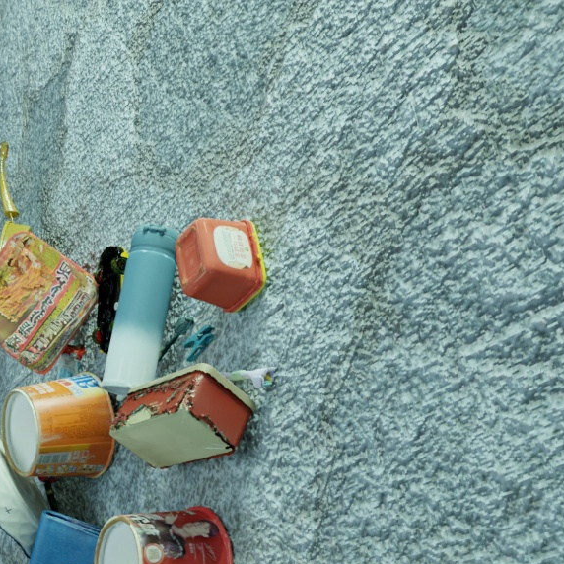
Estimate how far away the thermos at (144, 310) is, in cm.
112.6
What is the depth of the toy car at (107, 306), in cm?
123.8
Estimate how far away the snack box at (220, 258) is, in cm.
99.6
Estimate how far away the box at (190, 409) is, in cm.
100.0
